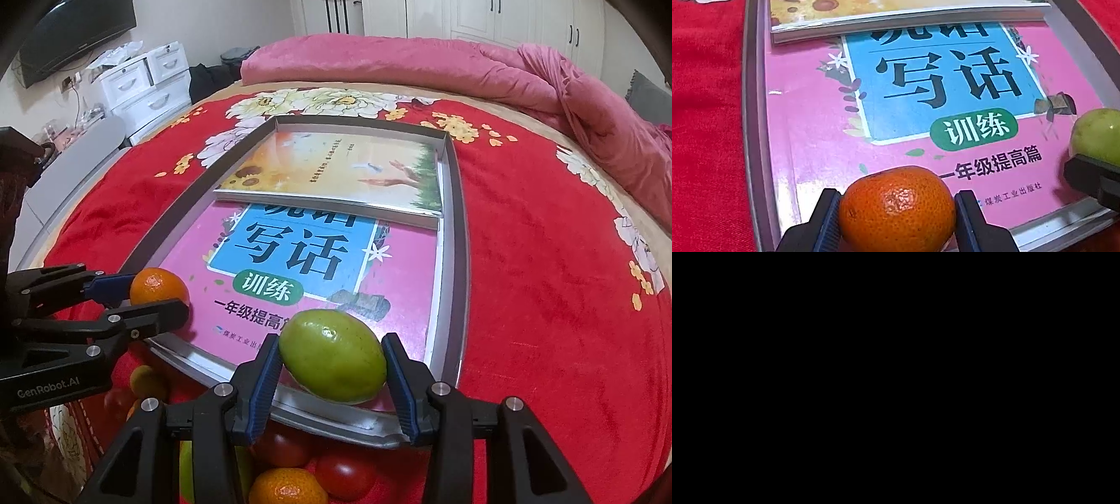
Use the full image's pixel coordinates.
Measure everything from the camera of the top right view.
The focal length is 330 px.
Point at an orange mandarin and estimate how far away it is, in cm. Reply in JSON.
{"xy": [898, 215], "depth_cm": 9.8}
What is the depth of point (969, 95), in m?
0.182
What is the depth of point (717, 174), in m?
0.137
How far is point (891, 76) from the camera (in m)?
0.181
